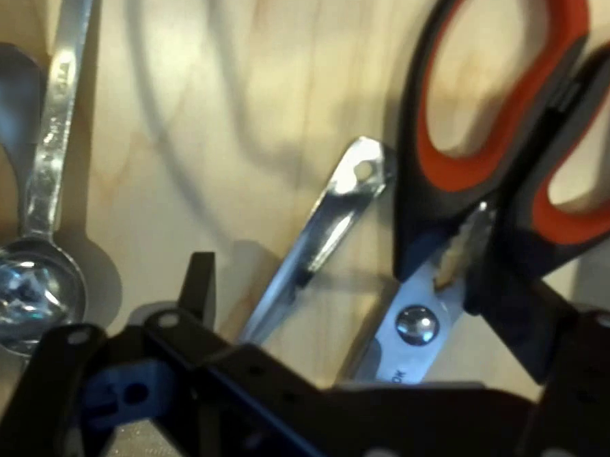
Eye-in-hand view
I need the width of the pivot. Answer in inches.
Answer: 0.6 inches
Identify whichever of the pivot and the scissors lies farther from the camera.
Answer: The pivot
Using depth, how far is the pivot near (x=417, y=326) from the scissors near (x=448, y=204)? Answer in inches.
Answer: 2.0 inches
